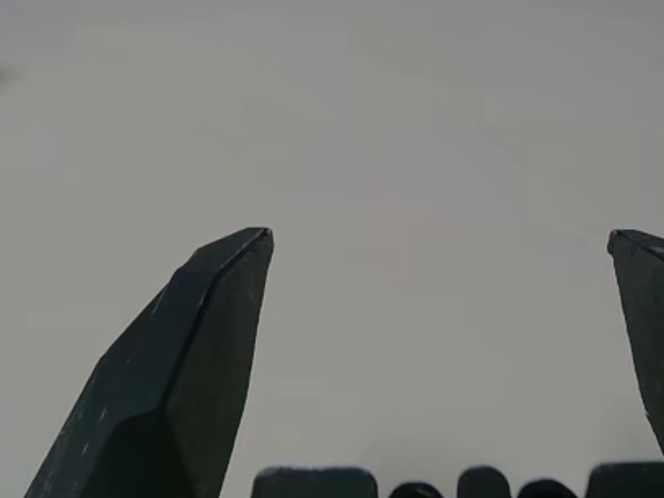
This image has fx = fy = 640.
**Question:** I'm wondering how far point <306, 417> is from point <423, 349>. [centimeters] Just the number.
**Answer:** 5.0

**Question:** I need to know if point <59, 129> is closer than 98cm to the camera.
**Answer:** yes

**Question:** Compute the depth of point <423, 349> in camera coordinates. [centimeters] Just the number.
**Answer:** 23.4

